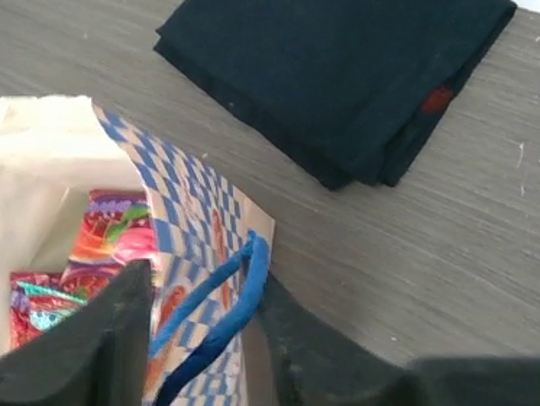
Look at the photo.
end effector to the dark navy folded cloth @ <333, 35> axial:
31 cm.
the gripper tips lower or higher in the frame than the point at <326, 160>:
Lower.
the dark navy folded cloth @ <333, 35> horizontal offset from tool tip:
Right by 11 cm.
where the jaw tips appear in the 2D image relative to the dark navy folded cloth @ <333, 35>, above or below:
Below.
